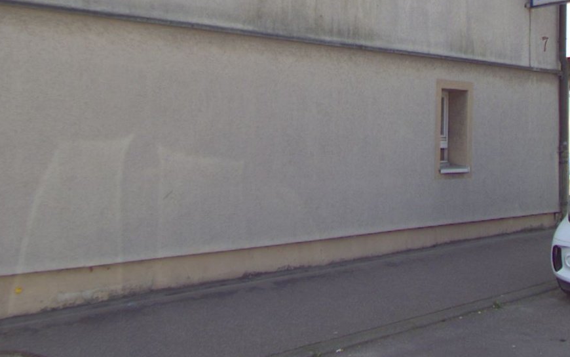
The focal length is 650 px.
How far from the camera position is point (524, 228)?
340 inches

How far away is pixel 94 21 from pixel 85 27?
0.25 ft

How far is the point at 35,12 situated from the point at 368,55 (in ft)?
11.0

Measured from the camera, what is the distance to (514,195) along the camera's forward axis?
27.5 feet

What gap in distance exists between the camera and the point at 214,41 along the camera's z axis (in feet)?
18.3

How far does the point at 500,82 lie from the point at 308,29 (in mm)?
3105

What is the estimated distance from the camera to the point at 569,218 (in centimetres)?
584

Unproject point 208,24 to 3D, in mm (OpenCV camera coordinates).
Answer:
(-649, -1262, 5489)

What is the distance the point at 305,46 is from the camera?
20.3 ft

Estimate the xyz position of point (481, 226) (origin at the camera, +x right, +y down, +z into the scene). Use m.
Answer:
(2.44, 0.56, 8.08)

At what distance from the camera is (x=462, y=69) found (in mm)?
7603

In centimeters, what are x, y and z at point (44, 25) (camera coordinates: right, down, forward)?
(-175, -107, 472)

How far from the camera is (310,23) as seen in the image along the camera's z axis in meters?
6.28

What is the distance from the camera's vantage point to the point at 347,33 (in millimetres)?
6566

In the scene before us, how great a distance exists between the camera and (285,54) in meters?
6.06

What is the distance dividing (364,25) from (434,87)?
1218mm
